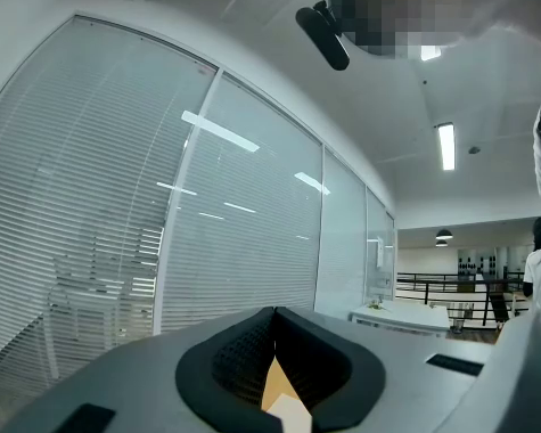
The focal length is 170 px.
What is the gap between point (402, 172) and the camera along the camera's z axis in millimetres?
3367

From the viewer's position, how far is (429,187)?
320.7 centimetres

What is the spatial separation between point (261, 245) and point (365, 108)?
2709mm

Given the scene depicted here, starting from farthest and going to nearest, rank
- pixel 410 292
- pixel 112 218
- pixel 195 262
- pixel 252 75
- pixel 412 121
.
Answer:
1. pixel 410 292
2. pixel 412 121
3. pixel 252 75
4. pixel 195 262
5. pixel 112 218

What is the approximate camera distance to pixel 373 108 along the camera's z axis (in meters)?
2.232

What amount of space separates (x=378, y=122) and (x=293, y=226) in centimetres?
261.3

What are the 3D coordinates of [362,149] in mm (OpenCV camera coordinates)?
(1537, -1129, 2591)

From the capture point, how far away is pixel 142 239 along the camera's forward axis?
638 mm

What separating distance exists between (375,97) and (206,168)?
271.4 centimetres

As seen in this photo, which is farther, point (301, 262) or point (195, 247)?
point (301, 262)

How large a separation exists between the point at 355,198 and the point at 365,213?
1.136 ft

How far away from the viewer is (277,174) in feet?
4.009

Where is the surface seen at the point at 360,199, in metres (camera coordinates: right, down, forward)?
(1.232, -0.234, 2.200)

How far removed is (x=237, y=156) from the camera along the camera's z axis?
1.019 meters

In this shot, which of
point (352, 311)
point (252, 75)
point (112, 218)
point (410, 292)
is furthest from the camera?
point (410, 292)

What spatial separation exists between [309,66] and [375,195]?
7.211 feet

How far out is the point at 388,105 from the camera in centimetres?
211.3

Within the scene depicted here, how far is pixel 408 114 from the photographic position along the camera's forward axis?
2.147 meters

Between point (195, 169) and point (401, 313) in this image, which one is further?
point (401, 313)

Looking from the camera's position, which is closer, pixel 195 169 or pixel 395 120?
pixel 195 169

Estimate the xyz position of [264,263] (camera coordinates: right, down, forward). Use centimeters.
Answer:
(-3.6, 29.7, 105.1)

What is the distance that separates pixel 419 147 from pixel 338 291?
128.52 inches

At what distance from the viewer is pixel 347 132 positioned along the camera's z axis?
227.3 centimetres
